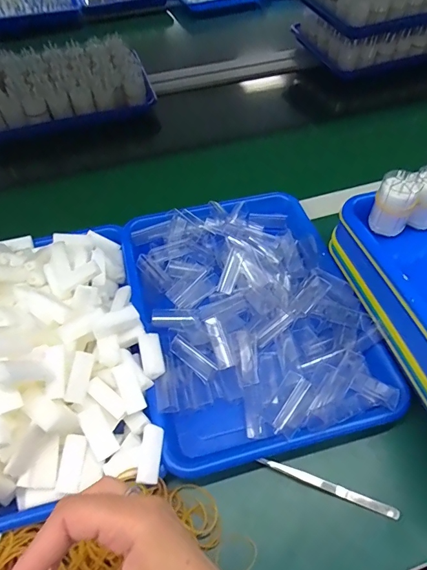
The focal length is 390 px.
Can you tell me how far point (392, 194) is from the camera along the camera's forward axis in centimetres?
40.5

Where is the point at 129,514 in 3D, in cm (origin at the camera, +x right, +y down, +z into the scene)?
(-4.4, 11.9, 20.5)

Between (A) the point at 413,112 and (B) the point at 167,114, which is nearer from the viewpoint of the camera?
(B) the point at 167,114

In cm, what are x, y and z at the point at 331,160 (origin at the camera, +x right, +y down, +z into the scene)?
(27.5, -29.0, 91.7)

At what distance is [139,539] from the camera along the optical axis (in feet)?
0.656

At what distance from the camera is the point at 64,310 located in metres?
0.390

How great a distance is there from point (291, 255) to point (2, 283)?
0.337 meters

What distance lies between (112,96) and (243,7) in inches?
27.58

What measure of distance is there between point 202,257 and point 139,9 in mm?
971

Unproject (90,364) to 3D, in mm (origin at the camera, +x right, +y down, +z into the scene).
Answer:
(-116, 75, 370)

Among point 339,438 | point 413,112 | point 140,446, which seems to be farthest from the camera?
point 413,112

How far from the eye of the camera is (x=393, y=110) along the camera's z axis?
0.902 meters

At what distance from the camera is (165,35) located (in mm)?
1150

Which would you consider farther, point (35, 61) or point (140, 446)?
point (35, 61)

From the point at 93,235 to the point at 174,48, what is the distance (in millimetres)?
959

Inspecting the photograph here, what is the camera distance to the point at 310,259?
493mm

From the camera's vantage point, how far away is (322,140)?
90.3 centimetres

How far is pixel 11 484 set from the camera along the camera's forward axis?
33.1 centimetres

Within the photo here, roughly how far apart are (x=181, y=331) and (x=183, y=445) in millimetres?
119

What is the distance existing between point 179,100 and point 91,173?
241mm

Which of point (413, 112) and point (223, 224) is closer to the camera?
point (223, 224)

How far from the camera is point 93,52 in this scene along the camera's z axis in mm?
799

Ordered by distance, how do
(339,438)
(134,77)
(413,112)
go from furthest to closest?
(413,112) → (134,77) → (339,438)
